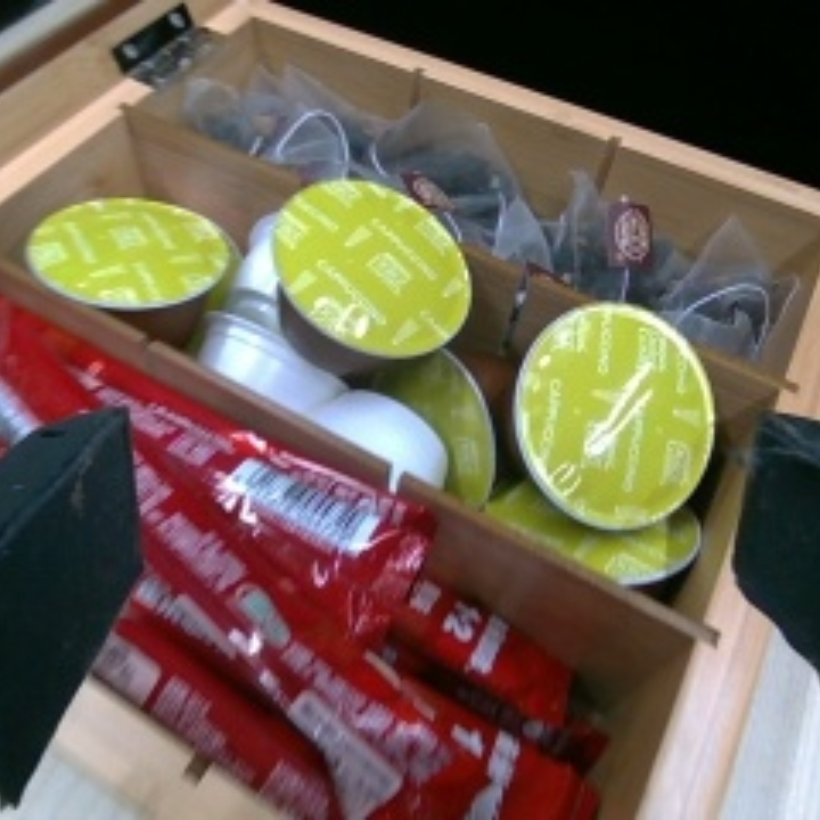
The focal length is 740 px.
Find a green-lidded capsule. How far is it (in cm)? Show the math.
Location: (616, 415)
Opposite edges: (615, 302), (615, 531)
Apparent size = 531 - 302 = 229 px
True size: about 5.4 cm
Depth = focal length * true size / apparent size = 740 * 5.4 / 229 = 17.4 cm
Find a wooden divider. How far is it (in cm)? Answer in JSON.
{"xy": [503, 548], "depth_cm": 15.9}
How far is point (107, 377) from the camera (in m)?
0.19
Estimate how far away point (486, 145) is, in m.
0.25
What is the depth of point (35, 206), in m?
0.22
